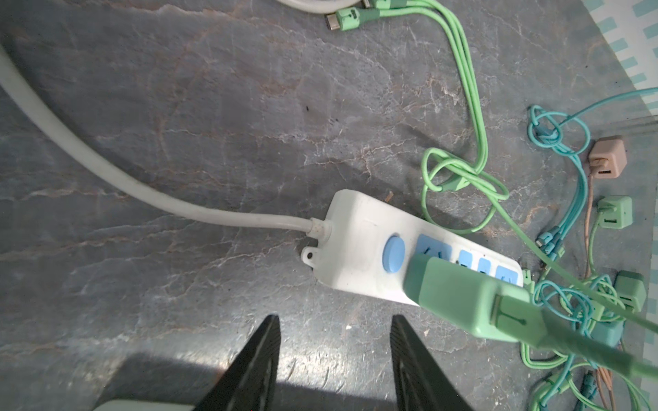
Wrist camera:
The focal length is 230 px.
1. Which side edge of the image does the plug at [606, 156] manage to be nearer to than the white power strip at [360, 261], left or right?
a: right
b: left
a
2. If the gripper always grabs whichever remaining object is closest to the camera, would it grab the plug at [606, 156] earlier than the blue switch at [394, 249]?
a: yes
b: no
b
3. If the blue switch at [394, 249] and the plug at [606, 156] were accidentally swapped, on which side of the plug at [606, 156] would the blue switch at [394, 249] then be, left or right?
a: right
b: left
a
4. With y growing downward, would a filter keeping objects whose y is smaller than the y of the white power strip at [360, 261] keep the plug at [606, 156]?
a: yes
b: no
a
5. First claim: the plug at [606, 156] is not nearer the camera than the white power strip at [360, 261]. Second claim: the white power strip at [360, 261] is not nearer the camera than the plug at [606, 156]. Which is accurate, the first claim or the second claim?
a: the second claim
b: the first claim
b
